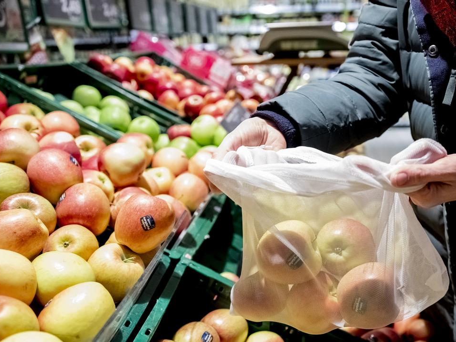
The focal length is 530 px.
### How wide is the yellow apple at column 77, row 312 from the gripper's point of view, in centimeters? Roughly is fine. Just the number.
8

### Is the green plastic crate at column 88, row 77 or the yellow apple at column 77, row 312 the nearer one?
yellow apple

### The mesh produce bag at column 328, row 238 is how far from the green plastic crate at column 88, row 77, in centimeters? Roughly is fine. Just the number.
94

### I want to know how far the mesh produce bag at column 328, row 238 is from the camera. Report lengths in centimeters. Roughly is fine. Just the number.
51

